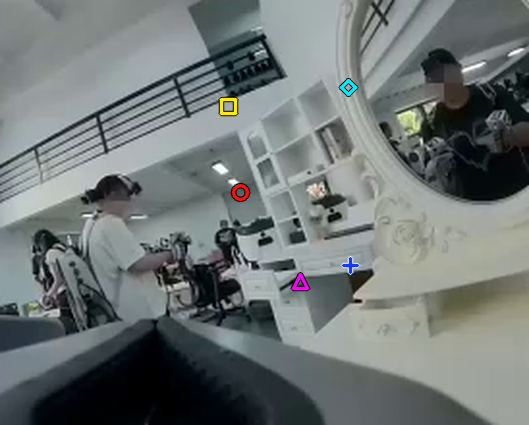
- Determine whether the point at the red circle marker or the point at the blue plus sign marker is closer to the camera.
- the point at the blue plus sign marker
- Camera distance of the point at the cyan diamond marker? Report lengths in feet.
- about 2.4 ft
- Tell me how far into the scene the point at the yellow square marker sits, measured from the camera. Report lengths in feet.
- about 13.5 ft
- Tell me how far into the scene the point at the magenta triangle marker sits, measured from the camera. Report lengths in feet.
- about 7.3 ft
